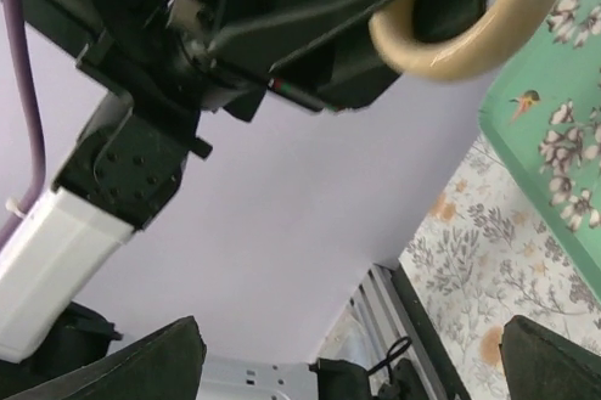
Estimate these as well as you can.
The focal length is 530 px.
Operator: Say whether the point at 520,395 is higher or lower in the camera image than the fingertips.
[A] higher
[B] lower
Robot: [B]
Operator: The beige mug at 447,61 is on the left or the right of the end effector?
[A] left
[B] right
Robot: [B]
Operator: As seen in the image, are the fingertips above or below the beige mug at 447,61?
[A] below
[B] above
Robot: [A]
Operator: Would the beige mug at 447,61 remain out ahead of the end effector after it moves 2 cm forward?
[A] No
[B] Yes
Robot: [B]
